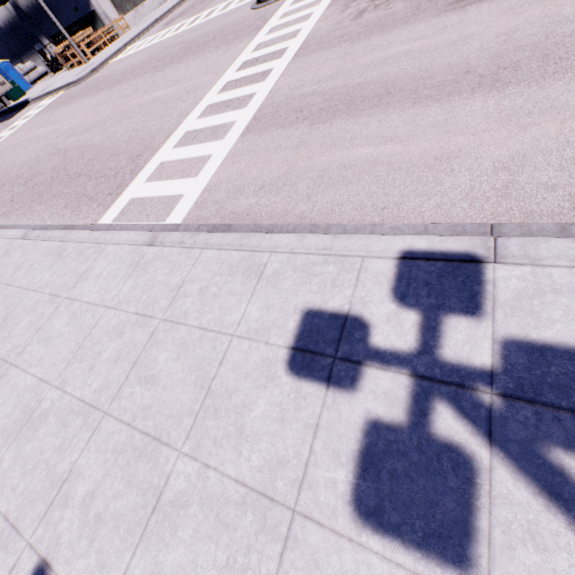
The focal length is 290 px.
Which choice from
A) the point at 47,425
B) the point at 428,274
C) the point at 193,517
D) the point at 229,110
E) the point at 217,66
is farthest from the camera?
the point at 217,66

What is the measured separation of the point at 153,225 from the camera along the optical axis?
5.87 m

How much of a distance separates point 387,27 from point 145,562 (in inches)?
434

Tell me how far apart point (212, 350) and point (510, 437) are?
280 cm

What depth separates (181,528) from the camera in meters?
2.44

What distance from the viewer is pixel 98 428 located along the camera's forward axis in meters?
3.31

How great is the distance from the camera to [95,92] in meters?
17.3

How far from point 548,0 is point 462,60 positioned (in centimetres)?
211

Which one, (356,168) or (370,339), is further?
(356,168)

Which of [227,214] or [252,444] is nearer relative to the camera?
[252,444]

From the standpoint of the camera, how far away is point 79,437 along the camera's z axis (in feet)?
10.9

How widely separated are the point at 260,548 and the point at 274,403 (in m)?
1.04

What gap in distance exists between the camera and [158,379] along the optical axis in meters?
3.39

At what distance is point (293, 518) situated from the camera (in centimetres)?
220

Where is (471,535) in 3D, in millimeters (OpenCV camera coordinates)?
(1172, 1585, 1834)

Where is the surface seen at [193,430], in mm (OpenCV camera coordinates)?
(-942, 1438, 2885)

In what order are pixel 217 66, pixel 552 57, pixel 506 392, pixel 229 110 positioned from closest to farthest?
pixel 506 392 → pixel 552 57 → pixel 229 110 → pixel 217 66

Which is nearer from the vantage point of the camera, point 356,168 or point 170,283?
point 170,283

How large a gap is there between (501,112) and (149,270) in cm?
590

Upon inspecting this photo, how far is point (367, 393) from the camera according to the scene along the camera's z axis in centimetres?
251

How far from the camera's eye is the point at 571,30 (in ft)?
15.6

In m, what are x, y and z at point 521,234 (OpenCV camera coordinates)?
(2.46, -0.55, 3.03)

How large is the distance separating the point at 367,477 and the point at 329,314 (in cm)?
147
